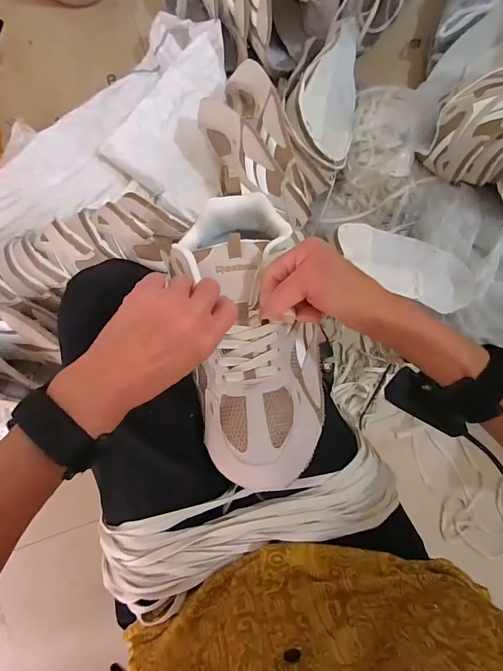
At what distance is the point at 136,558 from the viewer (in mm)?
332

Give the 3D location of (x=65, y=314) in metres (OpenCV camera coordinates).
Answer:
(-0.164, -0.018, 0.327)

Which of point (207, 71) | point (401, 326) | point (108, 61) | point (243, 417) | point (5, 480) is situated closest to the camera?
point (5, 480)

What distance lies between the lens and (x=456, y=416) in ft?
0.986

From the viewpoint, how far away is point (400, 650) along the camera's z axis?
24.8 centimetres

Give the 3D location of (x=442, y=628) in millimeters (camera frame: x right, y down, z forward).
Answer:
(132, 202, 256)

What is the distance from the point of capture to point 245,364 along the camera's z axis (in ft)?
1.081

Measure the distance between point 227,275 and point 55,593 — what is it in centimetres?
78.9

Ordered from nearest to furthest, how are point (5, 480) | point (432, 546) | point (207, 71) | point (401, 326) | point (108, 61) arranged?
1. point (5, 480)
2. point (401, 326)
3. point (207, 71)
4. point (432, 546)
5. point (108, 61)

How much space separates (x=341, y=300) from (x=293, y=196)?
0.371 metres

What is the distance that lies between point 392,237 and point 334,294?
1.653 ft

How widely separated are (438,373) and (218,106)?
0.531 meters

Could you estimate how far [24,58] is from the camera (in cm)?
76.7

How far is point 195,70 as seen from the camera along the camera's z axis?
64.9cm

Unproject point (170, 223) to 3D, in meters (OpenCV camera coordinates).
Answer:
(-0.116, -0.161, 0.533)

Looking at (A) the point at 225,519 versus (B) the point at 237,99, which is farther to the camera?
(B) the point at 237,99

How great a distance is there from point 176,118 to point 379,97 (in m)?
0.376

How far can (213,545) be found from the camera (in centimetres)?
34.0

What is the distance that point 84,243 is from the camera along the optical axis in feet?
1.621

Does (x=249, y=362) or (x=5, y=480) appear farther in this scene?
(x=249, y=362)

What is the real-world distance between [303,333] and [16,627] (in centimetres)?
79.7

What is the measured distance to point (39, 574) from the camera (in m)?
0.726

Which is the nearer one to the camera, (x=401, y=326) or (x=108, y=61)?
(x=401, y=326)
